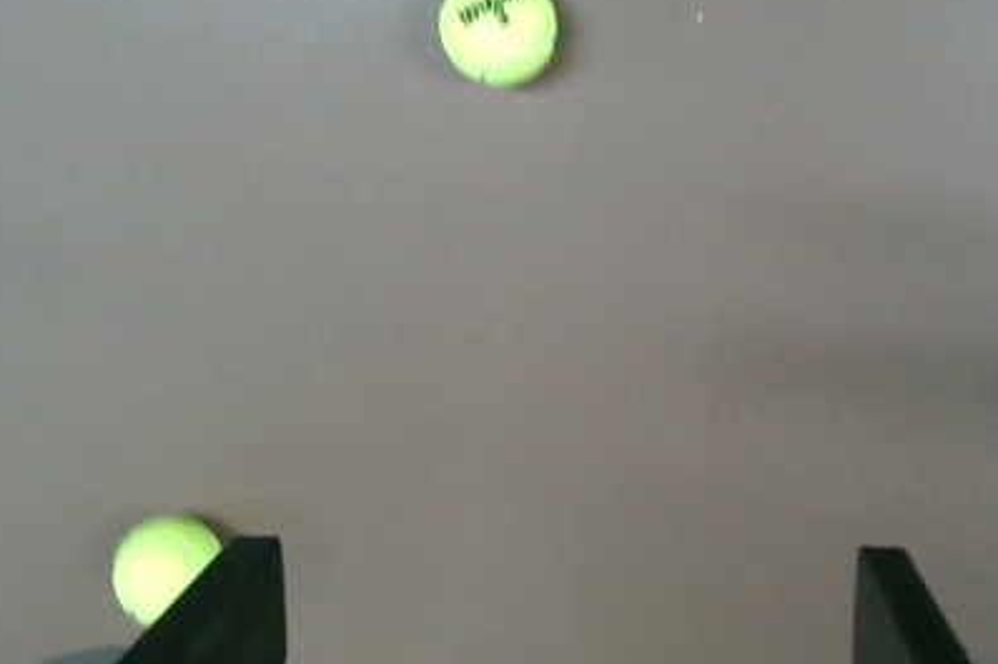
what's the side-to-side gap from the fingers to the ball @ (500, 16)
6.5 centimeters to the left.
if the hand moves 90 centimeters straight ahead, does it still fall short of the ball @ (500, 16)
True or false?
False.
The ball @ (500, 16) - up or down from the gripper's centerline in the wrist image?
Up.
